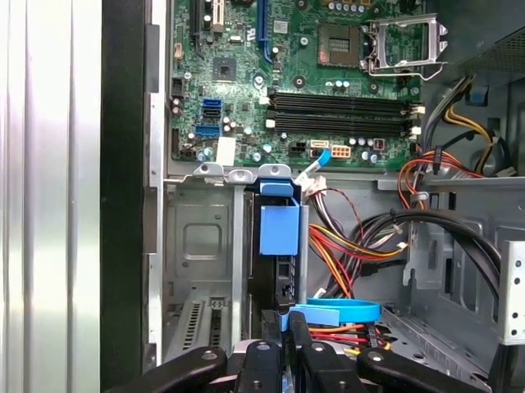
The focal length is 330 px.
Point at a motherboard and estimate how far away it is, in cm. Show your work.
Position in the image: (271, 77)
Opposite edges: (171, 82), (419, 84)
Size in pixels = sqrt((419 - 171)^2 + (84 - 82)^2) = 248 px
True size ≈ 24.1 cm
Depth = focal length * true size / size in pixels = 330 * 24.1 / 248 = 32.1 cm
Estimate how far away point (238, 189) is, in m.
0.17
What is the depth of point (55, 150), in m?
0.30
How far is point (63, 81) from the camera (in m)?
0.30
